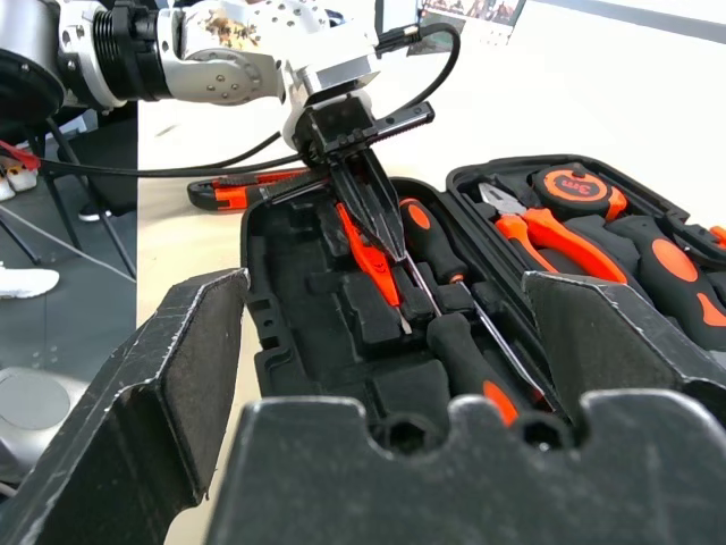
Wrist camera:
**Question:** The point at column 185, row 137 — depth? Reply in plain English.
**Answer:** 46.3 cm.

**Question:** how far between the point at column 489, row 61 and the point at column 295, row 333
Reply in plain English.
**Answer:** Estimated: 63.0 cm.

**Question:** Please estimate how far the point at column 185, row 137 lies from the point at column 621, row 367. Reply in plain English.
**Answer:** About 47.6 cm, straight-line.

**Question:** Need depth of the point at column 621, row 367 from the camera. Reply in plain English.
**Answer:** Roughly 6.7 cm.

